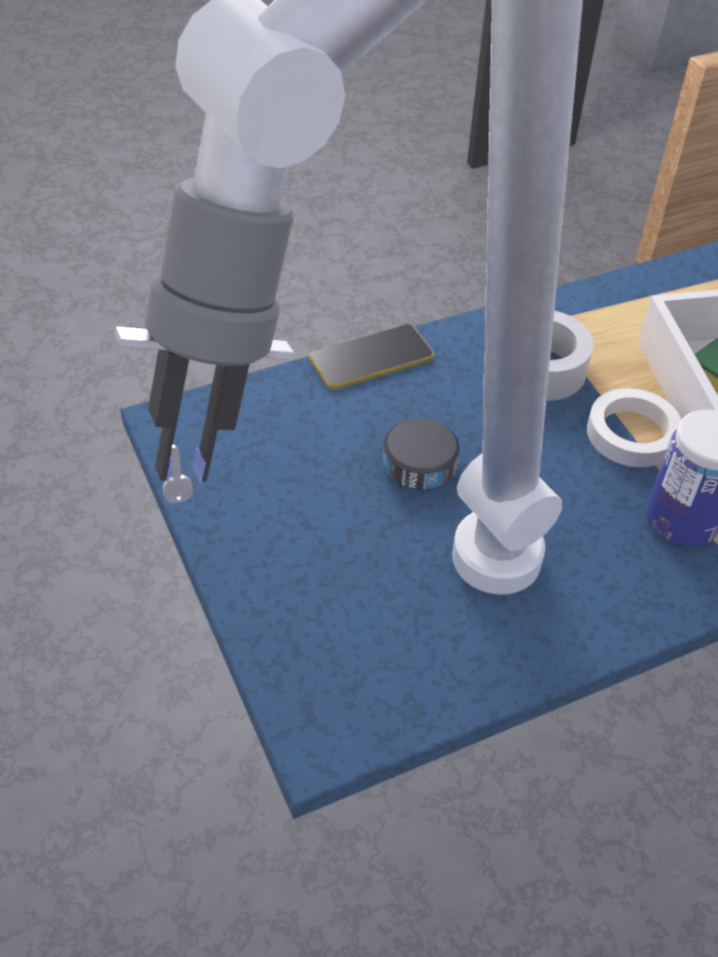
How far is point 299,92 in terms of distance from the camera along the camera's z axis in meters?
0.59

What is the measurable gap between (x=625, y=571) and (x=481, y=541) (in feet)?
0.55

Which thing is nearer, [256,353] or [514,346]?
[256,353]

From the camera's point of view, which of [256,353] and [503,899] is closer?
[256,353]

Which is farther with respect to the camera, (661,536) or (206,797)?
(206,797)

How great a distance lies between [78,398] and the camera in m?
2.36

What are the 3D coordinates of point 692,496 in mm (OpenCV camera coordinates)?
(339, 19, 1071)

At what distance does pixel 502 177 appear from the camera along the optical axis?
0.72 meters

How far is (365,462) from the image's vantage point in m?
1.20

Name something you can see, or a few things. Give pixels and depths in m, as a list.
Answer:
- phone (370,356): 1.309 m
- key (177,481): 0.747 m

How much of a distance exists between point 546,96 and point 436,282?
2027 mm

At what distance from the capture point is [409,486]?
1169 mm

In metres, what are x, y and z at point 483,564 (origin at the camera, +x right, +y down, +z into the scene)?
(0.126, 0.086, 1.064)

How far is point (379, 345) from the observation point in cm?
132.4

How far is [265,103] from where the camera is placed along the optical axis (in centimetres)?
58.5

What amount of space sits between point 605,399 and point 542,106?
622mm

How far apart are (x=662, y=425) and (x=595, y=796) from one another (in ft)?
2.58

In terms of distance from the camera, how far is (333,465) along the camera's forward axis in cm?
119.6
